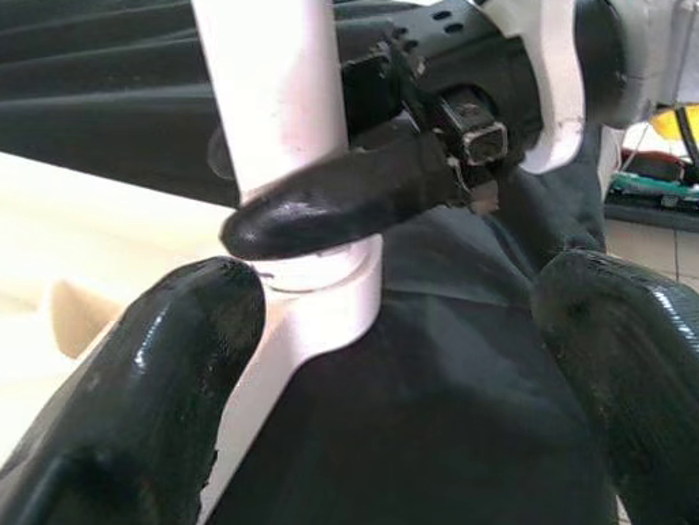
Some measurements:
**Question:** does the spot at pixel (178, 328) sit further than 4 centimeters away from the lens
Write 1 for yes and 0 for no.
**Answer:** 1

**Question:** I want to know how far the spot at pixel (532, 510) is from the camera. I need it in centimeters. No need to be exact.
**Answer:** Approximately 21 centimeters.

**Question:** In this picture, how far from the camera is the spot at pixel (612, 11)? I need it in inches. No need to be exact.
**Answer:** 6 inches.

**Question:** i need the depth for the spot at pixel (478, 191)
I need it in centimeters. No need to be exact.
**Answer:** Roughly 17 centimeters.

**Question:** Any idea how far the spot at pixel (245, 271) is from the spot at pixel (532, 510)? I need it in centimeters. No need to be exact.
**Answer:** 17 centimeters

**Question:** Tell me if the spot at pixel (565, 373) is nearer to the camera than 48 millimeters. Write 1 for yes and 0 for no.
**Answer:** 0

